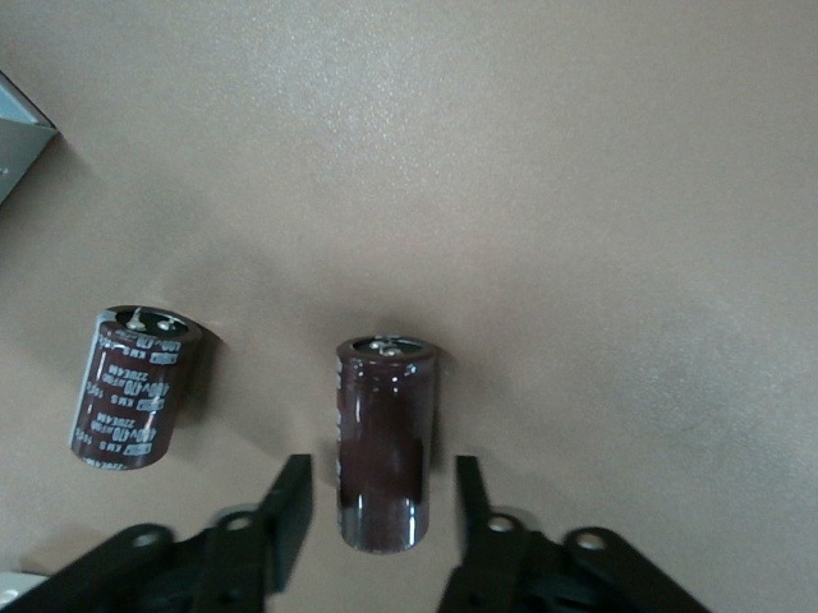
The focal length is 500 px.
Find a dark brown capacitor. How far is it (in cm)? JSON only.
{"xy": [384, 442], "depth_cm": 13.7}
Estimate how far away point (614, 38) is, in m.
0.142
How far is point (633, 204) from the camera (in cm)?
14.9
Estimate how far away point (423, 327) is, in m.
0.163
